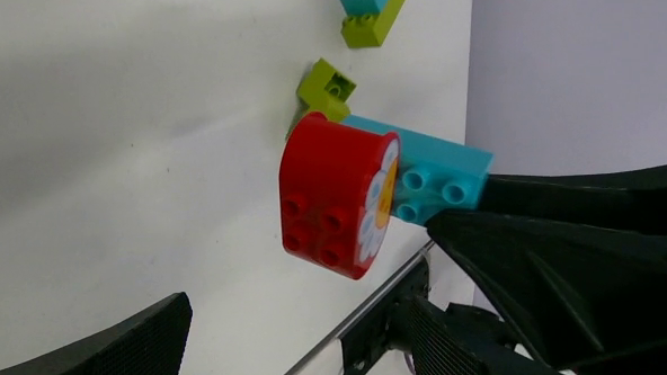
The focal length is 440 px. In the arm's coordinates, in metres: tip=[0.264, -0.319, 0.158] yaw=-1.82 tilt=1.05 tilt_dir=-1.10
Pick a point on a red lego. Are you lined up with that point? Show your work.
Red lego: at (339, 168)
Spot straight below the gripper: (88, 235)
Offset right in the image ≈ 0.012 m
Offset up in the image ≈ 0.044 m
Image right, in the arm's axes = (cos(yaw), sin(yaw)) = (cos(-1.82), sin(-1.82)) = (-0.247, -0.969)
Image up, in the arm's axes = (-sin(yaw), cos(yaw)) = (0.969, -0.247)
Move = offset right * image right + offset up * image up = 0.012 * (-0.247, -0.969) + 0.044 * (0.969, -0.247) = (0.040, -0.022) m
New position = tip + move = (0.264, -0.319) + (0.040, -0.022) = (0.304, -0.341) m
Length of the move = sqrt(0.040^2 + (-0.022)^2) = 0.046 m
Lined up (within 0.02 m)? 0.046 >= 0.02, so no
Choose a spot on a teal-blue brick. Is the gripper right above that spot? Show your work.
Teal-blue brick: at (364, 3)
Spot straight below the gripper: (88, 235)
Offset right in the image ≈ 0.218 m
Offset up in the image ≈ 0.152 m
Image right, in the arm's axes = (cos(yaw), sin(yaw)) = (cos(-1.82), sin(-1.82)) = (-0.247, -0.969)
Image up, in the arm's axes = (-sin(yaw), cos(yaw)) = (0.969, -0.247)
Move = offset right * image right + offset up * image up = 0.218 * (-0.247, -0.969) + 0.152 * (0.969, -0.247) = (0.093, -0.249) m
New position = tip + move = (0.264, -0.319) + (0.093, -0.249) = (0.357, -0.568) m
Length of the move = sqrt(0.093^2 + (-0.249)^2) = 0.266 m
Lined up (within 0.02 m)? 0.266 >= 0.02, so no
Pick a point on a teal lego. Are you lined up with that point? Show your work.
Teal lego: at (442, 173)
Spot straight below the gripper: (88, 235)
Offset right in the image ≈ 0.052 m
Offset up in the image ≈ 0.041 m
Image right, in the arm's axes = (cos(yaw), sin(yaw)) = (cos(-1.82), sin(-1.82)) = (-0.247, -0.969)
Image up, in the arm's axes = (-sin(yaw), cos(yaw)) = (0.969, -0.247)
Move = offset right * image right + offset up * image up = 0.052 * (-0.247, -0.969) + 0.041 * (0.969, -0.247) = (0.027, -0.061) m
New position = tip + move = (0.264, -0.319) + (0.027, -0.061) = (0.291, -0.380) m
Length of the move = sqrt(0.027^2 + (-0.061)^2) = 0.067 m
Lined up (within 0.02 m)? 0.067 >= 0.02, so no
